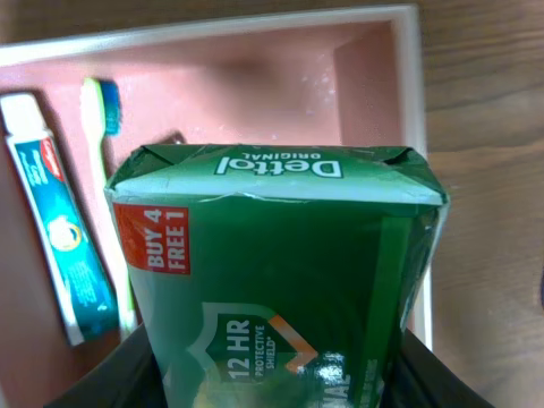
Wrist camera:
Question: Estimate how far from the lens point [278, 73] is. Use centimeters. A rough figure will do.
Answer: ~23 cm

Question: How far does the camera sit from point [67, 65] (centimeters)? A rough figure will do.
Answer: ~16 cm

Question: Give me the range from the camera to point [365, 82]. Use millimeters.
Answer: ~186 mm

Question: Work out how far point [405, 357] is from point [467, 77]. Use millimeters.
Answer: ~241 mm

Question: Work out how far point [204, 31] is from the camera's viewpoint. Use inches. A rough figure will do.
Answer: ~6 in

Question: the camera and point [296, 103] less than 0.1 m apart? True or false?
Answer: false

